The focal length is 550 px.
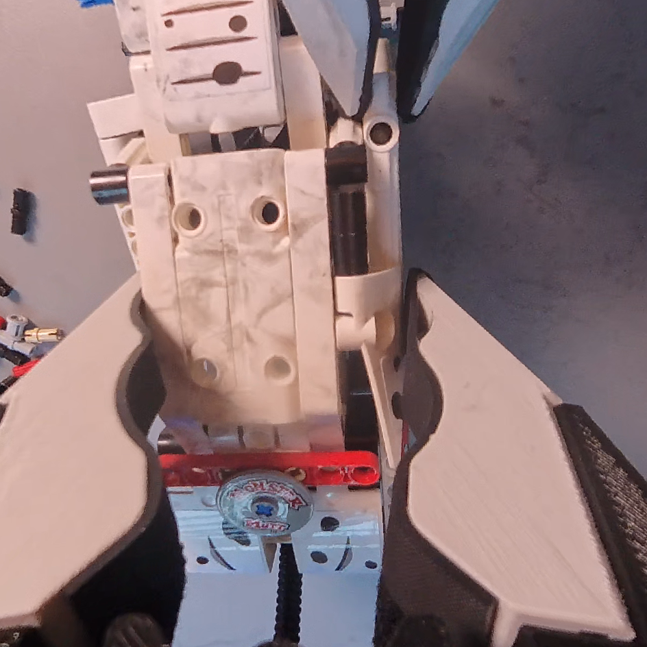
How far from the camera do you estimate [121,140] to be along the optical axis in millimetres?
132

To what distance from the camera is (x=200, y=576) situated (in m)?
0.23

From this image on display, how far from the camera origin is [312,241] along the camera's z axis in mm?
110

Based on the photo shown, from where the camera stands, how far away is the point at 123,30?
0.11 metres

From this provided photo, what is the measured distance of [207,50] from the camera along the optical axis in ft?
0.35

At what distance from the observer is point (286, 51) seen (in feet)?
0.37

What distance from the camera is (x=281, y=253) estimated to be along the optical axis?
111 mm
